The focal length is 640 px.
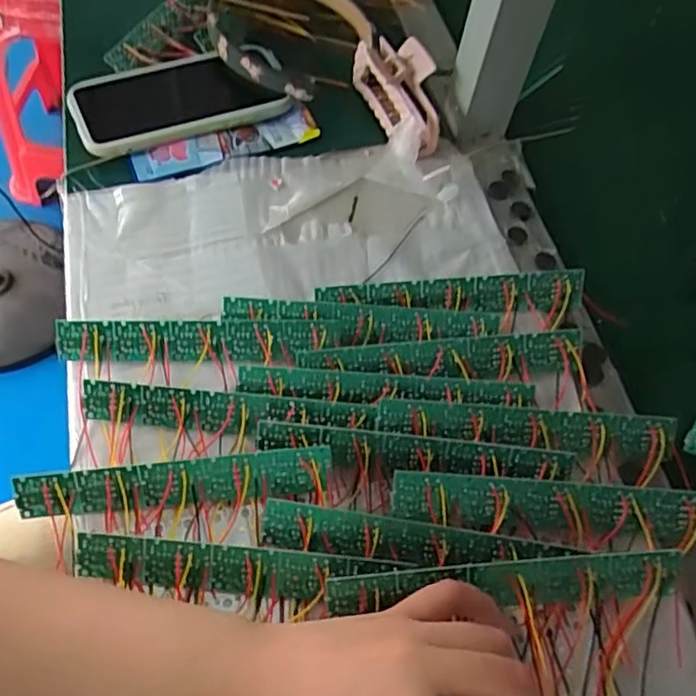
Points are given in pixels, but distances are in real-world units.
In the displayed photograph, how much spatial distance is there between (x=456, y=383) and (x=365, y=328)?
6.9cm

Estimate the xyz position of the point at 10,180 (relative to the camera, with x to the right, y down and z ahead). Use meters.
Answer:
(-0.691, -0.343, 1.288)

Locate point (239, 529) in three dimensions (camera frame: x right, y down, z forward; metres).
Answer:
(-0.060, 0.100, 0.344)

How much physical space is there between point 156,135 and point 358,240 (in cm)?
17.2

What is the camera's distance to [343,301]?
41.3 cm

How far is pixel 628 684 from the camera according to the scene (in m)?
0.311

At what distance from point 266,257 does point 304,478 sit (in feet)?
0.568

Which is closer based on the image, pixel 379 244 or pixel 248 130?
pixel 379 244

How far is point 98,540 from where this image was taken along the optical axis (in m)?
0.317

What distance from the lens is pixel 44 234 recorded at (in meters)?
1.242

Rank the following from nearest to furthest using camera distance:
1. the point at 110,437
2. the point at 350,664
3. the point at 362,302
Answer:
1. the point at 350,664
2. the point at 110,437
3. the point at 362,302

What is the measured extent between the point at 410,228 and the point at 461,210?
43 mm

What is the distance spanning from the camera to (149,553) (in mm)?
319

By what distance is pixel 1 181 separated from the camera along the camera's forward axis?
1.241 m

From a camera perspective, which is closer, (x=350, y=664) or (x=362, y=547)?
(x=350, y=664)

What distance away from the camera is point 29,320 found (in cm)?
114.1

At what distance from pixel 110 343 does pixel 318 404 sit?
0.449 feet

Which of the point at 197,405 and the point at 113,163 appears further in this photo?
the point at 113,163

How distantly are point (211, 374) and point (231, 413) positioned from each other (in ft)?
0.133

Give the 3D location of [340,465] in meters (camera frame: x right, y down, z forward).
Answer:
(-0.005, 0.066, 0.358)

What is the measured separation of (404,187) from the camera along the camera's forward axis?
19.09 inches

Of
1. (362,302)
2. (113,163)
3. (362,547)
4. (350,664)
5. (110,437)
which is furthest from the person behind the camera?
(113,163)

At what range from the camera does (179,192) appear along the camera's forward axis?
468mm
